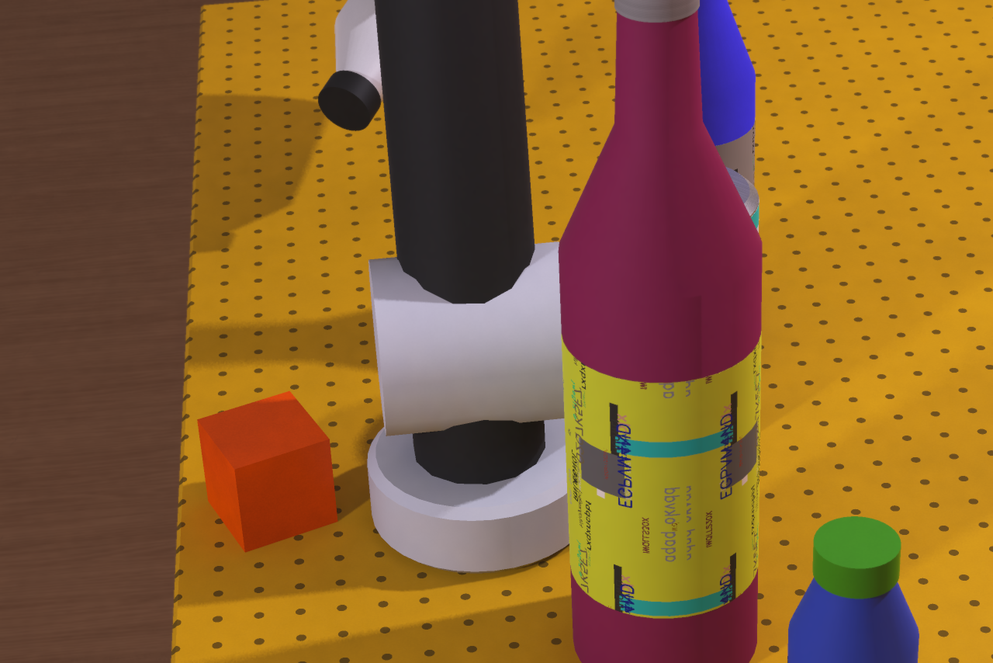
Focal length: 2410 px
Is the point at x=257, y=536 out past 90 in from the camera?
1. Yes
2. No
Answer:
2
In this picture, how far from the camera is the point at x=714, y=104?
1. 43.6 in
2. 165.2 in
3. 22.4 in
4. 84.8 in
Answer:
1
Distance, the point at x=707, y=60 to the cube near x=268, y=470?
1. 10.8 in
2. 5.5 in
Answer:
1
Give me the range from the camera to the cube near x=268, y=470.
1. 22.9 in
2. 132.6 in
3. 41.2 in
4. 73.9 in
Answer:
3
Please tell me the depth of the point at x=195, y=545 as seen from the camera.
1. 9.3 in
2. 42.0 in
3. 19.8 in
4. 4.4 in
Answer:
2
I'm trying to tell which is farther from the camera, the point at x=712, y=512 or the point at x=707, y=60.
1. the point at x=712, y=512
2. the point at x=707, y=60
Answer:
2
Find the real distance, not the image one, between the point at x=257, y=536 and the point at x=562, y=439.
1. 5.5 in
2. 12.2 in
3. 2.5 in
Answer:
1
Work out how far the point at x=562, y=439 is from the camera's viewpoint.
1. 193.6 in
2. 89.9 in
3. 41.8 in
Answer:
3
